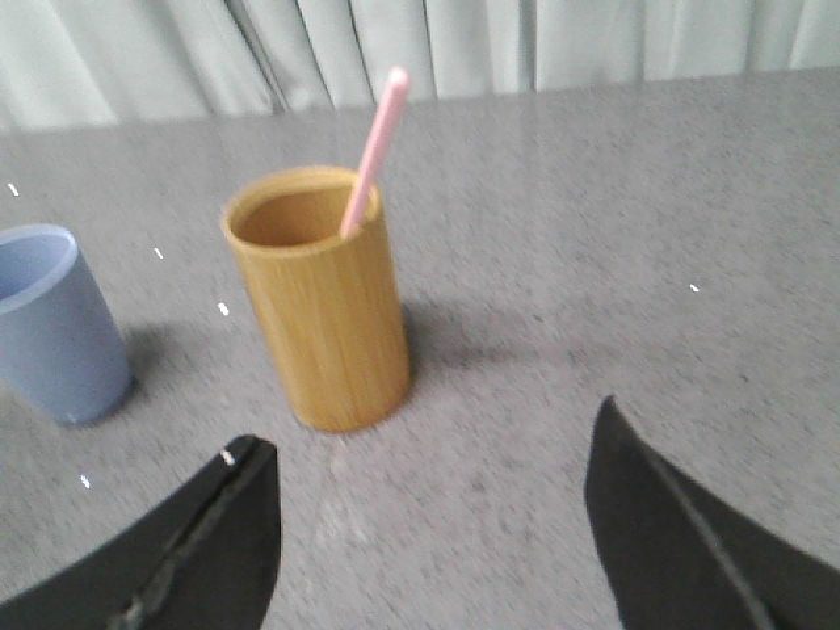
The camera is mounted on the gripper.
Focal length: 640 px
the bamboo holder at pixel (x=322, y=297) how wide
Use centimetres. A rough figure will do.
8 centimetres.
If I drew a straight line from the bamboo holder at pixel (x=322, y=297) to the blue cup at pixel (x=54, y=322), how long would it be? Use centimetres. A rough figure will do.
16 centimetres.
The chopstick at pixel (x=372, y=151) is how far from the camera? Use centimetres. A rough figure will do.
28 centimetres.
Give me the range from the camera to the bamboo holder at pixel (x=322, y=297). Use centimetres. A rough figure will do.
32 centimetres.
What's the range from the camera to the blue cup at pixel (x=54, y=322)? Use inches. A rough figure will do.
14 inches.
